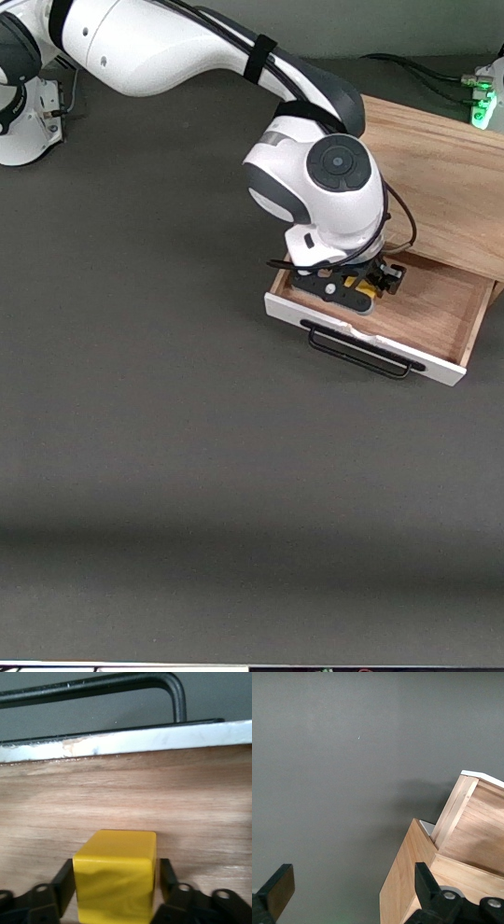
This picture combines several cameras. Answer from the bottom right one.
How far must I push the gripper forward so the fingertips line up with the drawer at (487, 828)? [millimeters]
246 millimetres in the pointing direction.
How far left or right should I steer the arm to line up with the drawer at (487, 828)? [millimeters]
About 247 millimetres right, I think.
